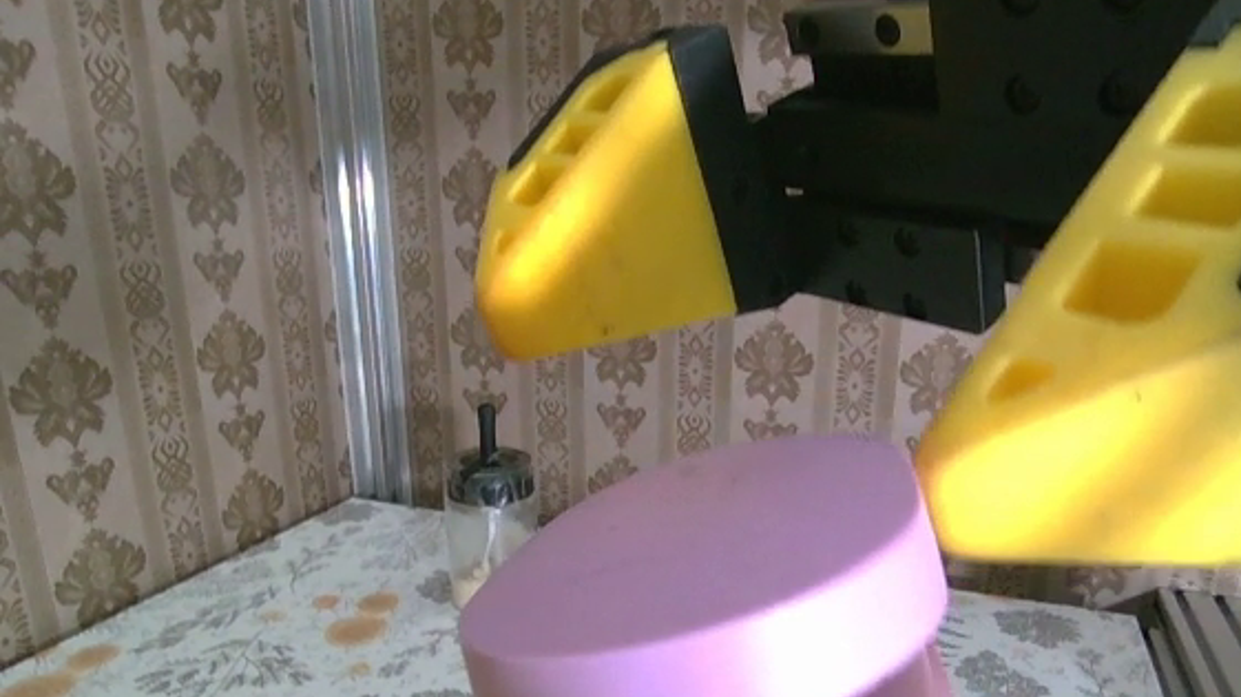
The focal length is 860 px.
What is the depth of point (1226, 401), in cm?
8.0
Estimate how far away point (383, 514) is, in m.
0.802
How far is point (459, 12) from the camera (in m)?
0.735
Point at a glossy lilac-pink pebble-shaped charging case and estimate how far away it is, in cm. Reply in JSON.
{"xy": [711, 687], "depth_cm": 5.4}
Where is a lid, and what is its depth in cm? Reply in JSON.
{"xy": [724, 598], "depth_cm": 5.7}
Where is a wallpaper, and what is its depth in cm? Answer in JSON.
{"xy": [173, 417], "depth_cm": 65.6}
